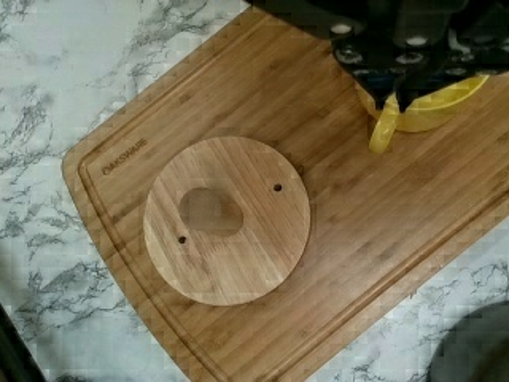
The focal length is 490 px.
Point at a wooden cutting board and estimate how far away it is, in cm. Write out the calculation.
Location: (404, 231)
Endpoints: (220, 30), (422, 282)
Apparent size = √((422 - 220)² + (282 - 30)²) = 323 px
True size ≈ 29.6 cm
Distance from the camera = focal length × true size / apparent size = 490 × 29.6 / 323 = 44.9 cm
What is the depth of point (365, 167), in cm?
43.0
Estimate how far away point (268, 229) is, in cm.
40.4
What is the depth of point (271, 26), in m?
0.462
